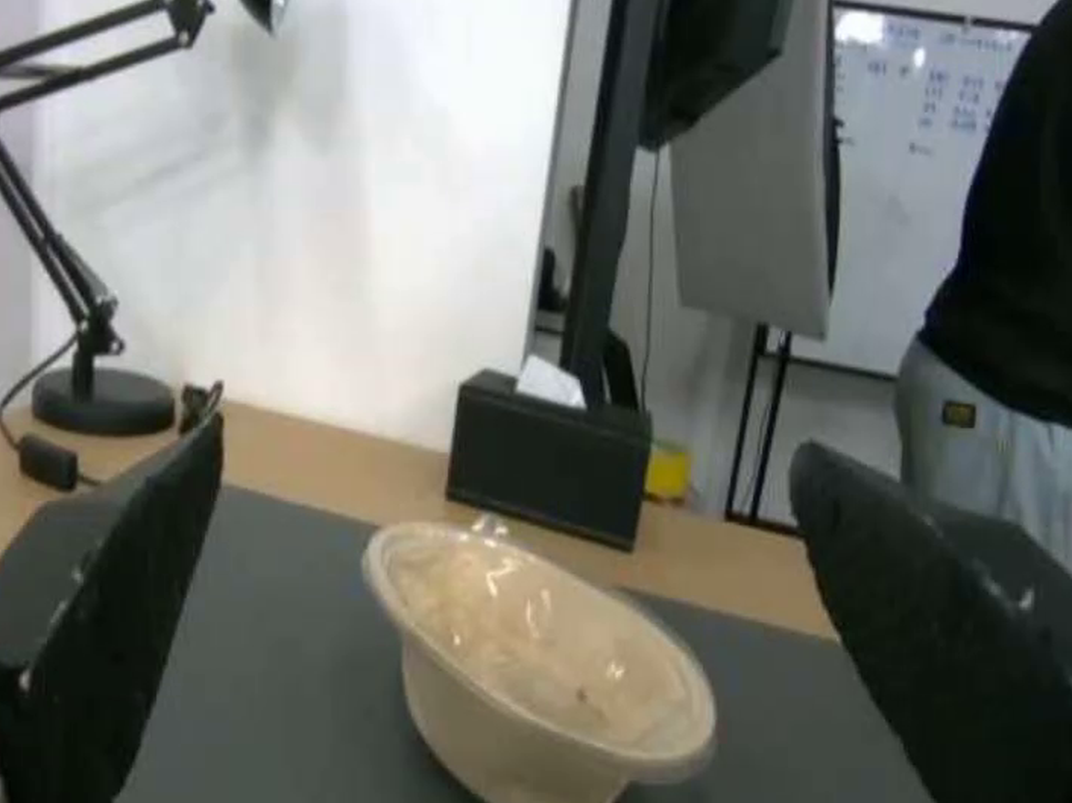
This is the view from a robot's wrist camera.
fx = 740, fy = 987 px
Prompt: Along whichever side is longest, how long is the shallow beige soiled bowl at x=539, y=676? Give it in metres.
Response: ~0.184 m

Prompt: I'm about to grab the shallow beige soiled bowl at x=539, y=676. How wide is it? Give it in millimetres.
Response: ~130 mm

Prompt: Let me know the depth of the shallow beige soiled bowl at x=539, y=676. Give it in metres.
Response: ~0.439 m

